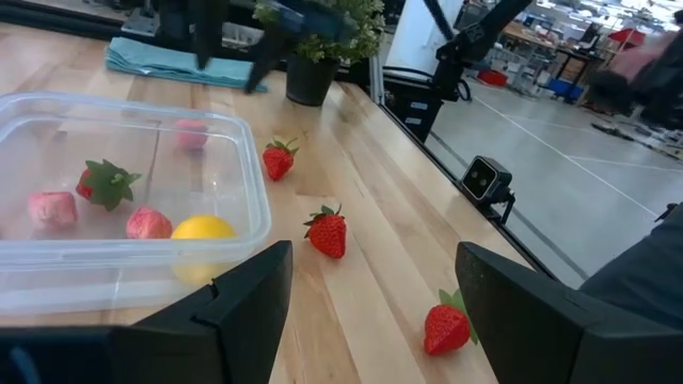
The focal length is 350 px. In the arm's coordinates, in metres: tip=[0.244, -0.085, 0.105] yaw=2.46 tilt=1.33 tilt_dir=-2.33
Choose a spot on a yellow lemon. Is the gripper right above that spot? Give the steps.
Yellow lemon: at (203, 230)
Where the gripper would land: below the picture
Error right in the picture ≈ -0.080 m
Error up in the picture ≈ 0.092 m
Picture right, in the arm's axes = (cos(yaw), sin(yaw)) = (cos(2.46), sin(2.46)) = (-0.777, 0.630)
Picture up, in the arm's axes = (-sin(yaw), cos(yaw)) = (-0.630, -0.777)
Move = error right * picture right + error up * picture up = -0.080 * (-0.777, 0.630) + 0.092 * (-0.630, -0.777) = (0.004, -0.122) m
New position = tip + move = (0.244, -0.085) + (0.004, -0.122) = (0.248, -0.207) m
Distance to move = sqrt(0.004^2 + (-0.122)^2) = 0.122 m
Lined up (within 0.02 m)? 0.122 >= 0.02, so no
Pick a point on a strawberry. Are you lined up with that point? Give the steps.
Strawberry: at (105, 182)
Where the gripper would land: below the picture
Error right in the picture ≈ -0.171 m
Error up in the picture ≈ 0.144 m
Picture right, in the arm's axes = (cos(yaw), sin(yaw)) = (cos(2.46), sin(2.46)) = (-0.777, 0.630)
Picture up, in the arm's axes = (-sin(yaw), cos(yaw)) = (-0.630, -0.777)
Move = error right * picture right + error up * picture up = -0.171 * (-0.777, 0.630) + 0.144 * (-0.630, -0.777) = (0.042, -0.220) m
New position = tip + move = (0.244, -0.085) + (0.042, -0.220) = (0.286, -0.305) m
Distance to move = sqrt(0.042^2 + (-0.220)^2) = 0.224 m
Lined up (within 0.02 m)? 0.224 >= 0.02, so no
